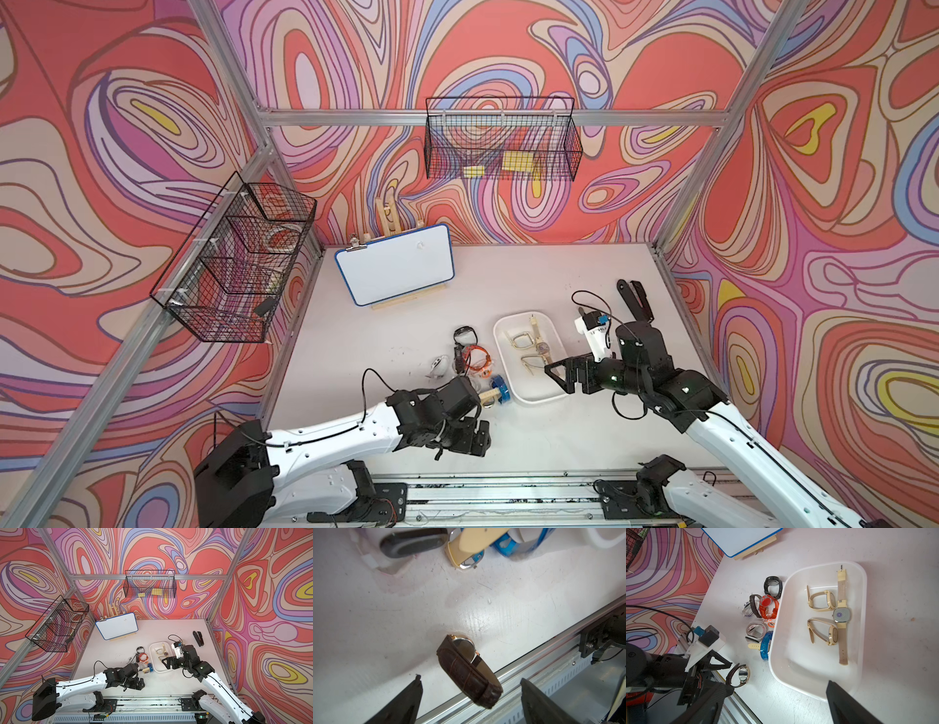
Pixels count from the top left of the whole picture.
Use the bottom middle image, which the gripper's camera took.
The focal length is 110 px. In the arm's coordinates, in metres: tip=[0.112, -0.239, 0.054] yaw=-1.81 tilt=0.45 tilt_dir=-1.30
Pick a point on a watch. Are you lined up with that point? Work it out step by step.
Watch: pixel (465, 665)
Where the gripper would land: (469, 686)
Error right in the image ≈ -0.004 m
Error up in the image ≈ 0.020 m
Image right, in the arm's axes = (cos(yaw), sin(yaw)) = (cos(-1.81), sin(-1.81)) = (-0.237, -0.972)
Image up, in the arm's axes = (-sin(yaw), cos(yaw)) = (0.972, -0.237)
Move = error right × image right + error up × image up = -0.004 × (-0.237, -0.972) + 0.020 × (0.972, -0.237) = (0.020, -0.001) m
Goal = tip + move = (0.112, -0.239) + (0.020, -0.001) = (0.132, -0.240) m
Length of the move = √(0.020² + (-0.001)²) = 0.02002 m
Lined up (within 0.02 m)? 0.02002 ≥ 0.02, so no
